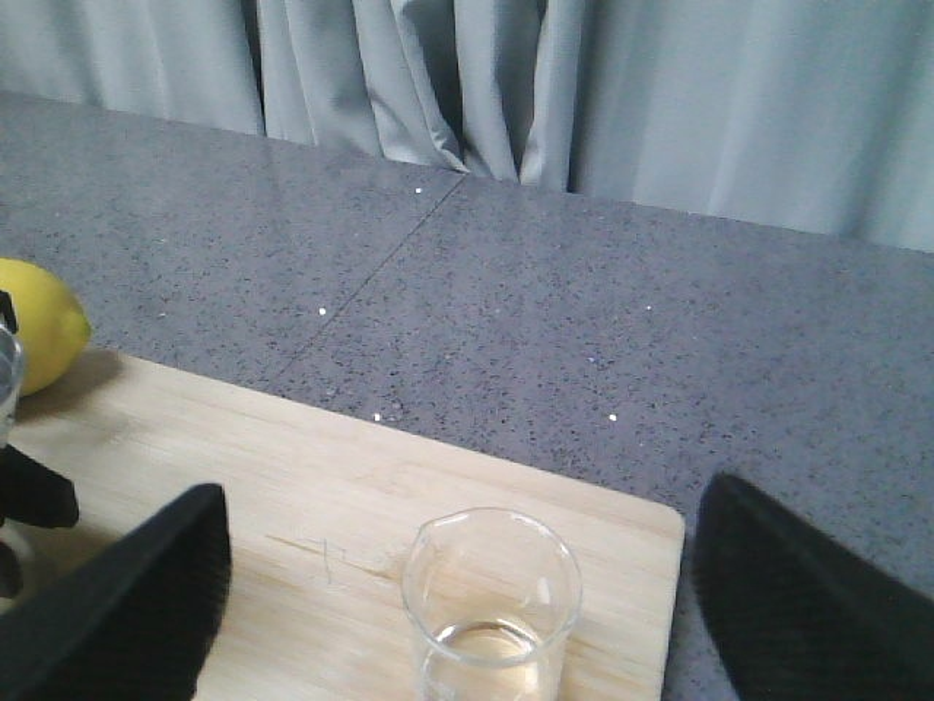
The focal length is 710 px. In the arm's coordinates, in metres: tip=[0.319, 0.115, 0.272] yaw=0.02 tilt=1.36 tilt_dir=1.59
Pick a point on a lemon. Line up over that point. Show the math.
Lemon: pixel (38, 322)
Going straight down, the gripper lands: below the picture
Offset right in the picture: about -0.186 m
Offset up in the picture: about 0.187 m
Picture right, in the arm's axes = (cos(yaw), sin(yaw)) = (cos(0.02), sin(0.02)) = (1.000, 0.020)
Picture up, in the arm's axes = (-sin(yaw), cos(yaw)) = (-0.020, 1.000)
Move = offset right * picture right + offset up * picture up = -0.186 * (1.000, 0.020) + 0.187 * (-0.020, 1.000) = (-0.190, 0.183) m
Goal = tip + move = (0.319, 0.115) + (-0.190, 0.183) = (0.129, 0.298) m
Distance to move = sqrt((-0.190)^2 + 0.183^2) = 0.264 m
Lined up to begin with (within 0.02 m)? 0.264 >= 0.02, so no
